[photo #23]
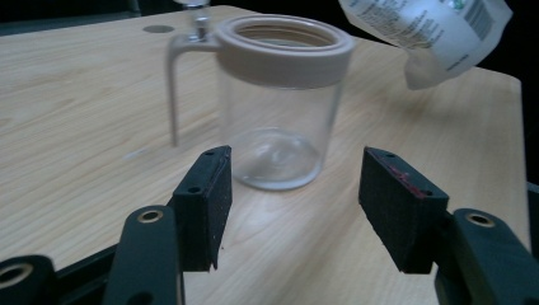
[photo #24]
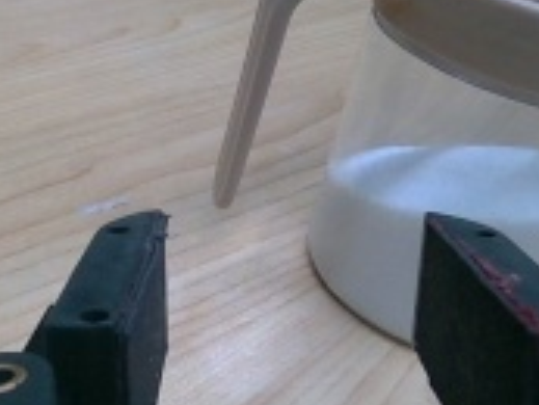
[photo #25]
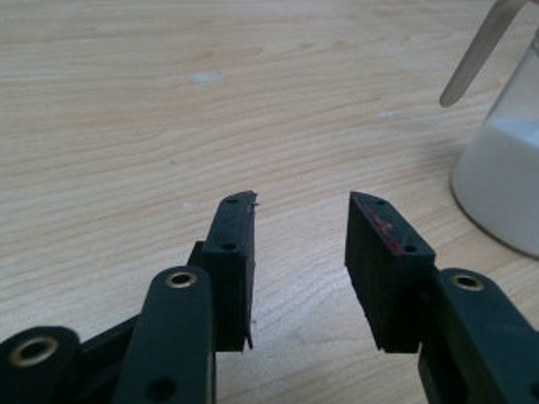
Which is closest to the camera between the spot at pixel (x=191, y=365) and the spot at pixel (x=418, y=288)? the spot at pixel (x=191, y=365)
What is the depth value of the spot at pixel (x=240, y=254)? ~7.7cm
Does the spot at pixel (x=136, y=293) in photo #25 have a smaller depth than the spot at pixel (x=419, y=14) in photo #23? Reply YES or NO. YES
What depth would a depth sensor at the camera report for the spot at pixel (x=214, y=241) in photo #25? ~8.0cm
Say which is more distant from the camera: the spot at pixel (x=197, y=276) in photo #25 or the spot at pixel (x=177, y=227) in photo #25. the spot at pixel (x=177, y=227) in photo #25
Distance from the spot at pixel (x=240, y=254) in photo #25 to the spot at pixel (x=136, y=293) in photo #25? ~11.6cm
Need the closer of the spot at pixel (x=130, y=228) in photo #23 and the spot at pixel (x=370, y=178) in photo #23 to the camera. the spot at pixel (x=130, y=228) in photo #23
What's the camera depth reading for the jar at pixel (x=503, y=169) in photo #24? ~23.5cm
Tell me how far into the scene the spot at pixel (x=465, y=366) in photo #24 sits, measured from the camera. ~9.2cm
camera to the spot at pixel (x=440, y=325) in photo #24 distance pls ~10.3cm
